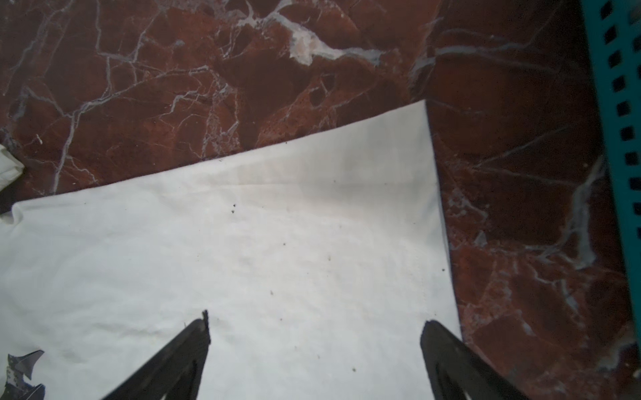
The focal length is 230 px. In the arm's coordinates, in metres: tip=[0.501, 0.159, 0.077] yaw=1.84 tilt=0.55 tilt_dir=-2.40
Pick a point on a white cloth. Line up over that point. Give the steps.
White cloth: pixel (292, 236)
Going straight down, the gripper lands at: (334, 281)
Error right in the image ≈ -0.030 m
Error up in the image ≈ 0.028 m
Image right, in the arm's axes = (cos(yaw), sin(yaw)) = (cos(1.84), sin(1.84)) = (-0.266, 0.964)
Image up, in the arm's axes = (-sin(yaw), cos(yaw)) = (-0.964, -0.266)
Move = error right × image right + error up × image up = -0.030 × (-0.266, 0.964) + 0.028 × (-0.964, -0.266) = (-0.019, -0.036) m
Target = tip + move = (0.501, 0.159) + (-0.019, -0.036) = (0.482, 0.123) m
Length of the move = √((-0.019)² + (-0.036)²) = 0.041 m
Lined up before moving (within 0.02 m)? 0.041 ≥ 0.02, so no
